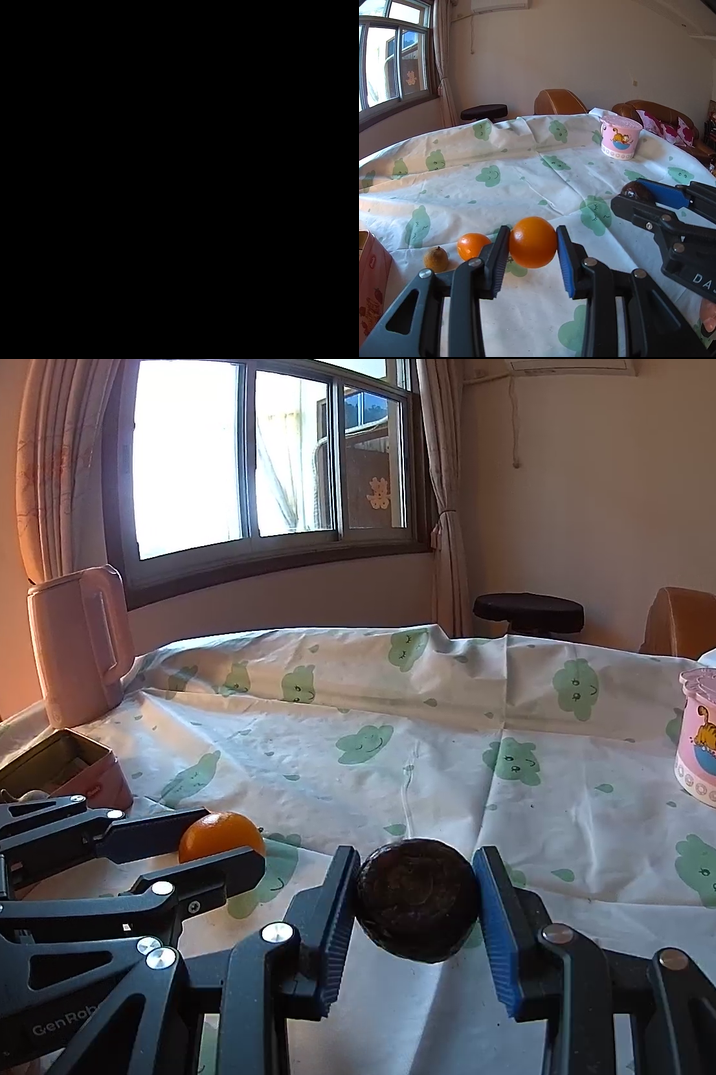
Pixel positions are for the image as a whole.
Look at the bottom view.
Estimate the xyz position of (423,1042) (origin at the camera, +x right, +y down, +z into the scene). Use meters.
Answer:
(0.021, 0.123, 0.113)

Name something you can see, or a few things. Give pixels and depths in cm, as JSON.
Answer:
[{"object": "dark wrinkled fruit", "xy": [417, 899], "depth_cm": 9.6}]

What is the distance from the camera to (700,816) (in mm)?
195

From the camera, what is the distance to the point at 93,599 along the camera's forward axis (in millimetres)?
459

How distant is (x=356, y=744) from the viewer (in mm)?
340

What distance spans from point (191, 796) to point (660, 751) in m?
0.393

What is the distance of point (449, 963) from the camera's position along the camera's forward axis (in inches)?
5.67

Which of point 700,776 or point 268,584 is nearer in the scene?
point 700,776

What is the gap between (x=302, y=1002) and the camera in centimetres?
6.1

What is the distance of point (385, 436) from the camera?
197.1 centimetres

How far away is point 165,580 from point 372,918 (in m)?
1.415

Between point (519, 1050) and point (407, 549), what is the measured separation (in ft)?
7.512

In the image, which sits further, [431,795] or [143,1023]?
[431,795]

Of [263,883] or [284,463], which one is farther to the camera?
[284,463]

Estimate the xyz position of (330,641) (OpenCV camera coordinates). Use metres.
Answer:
(-0.033, -0.087, 0.452)

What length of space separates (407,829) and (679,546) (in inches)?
93.25

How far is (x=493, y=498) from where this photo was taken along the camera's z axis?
2.161 metres

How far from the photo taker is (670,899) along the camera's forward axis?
146 millimetres
